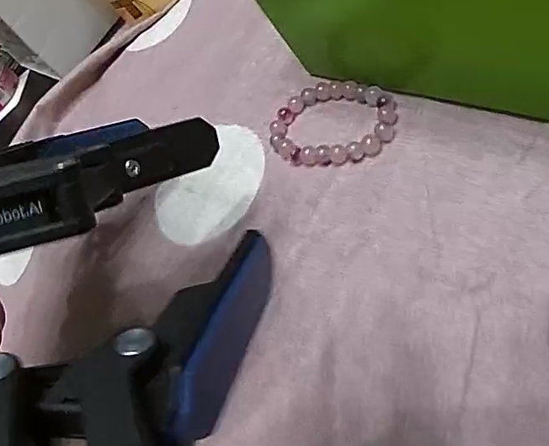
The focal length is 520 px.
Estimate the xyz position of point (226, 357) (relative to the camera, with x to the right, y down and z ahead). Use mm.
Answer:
(-10, 26, 99)

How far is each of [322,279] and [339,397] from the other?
0.05m

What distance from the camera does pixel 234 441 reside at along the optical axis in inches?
7.58

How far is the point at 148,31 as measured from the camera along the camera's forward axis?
1.284 feet

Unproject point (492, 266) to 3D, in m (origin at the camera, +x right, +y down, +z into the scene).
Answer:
(0.072, 0.017, 0.165)

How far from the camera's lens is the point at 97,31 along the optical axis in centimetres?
44.3

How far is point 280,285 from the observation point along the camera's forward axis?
212 millimetres

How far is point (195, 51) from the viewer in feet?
1.10

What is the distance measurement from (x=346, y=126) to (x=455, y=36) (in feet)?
0.26

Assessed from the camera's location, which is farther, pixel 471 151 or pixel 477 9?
pixel 471 151

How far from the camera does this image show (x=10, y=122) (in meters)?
0.50

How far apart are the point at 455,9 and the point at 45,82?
47.2cm

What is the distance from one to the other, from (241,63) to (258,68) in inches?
0.66

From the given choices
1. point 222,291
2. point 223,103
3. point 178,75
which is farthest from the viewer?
point 178,75

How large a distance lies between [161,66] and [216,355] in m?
0.29

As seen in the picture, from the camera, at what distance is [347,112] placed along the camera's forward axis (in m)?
0.23

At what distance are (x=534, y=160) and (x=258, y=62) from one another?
6.82 inches

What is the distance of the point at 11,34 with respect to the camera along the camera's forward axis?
0.42m

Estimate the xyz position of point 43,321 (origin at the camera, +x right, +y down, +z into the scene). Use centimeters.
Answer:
(-14.5, 6.7, 29.7)

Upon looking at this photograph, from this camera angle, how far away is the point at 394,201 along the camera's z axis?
0.652 feet

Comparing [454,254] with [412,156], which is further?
[412,156]

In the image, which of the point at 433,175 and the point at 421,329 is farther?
the point at 433,175

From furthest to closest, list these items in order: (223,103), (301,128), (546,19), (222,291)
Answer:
1. (223,103)
2. (301,128)
3. (546,19)
4. (222,291)
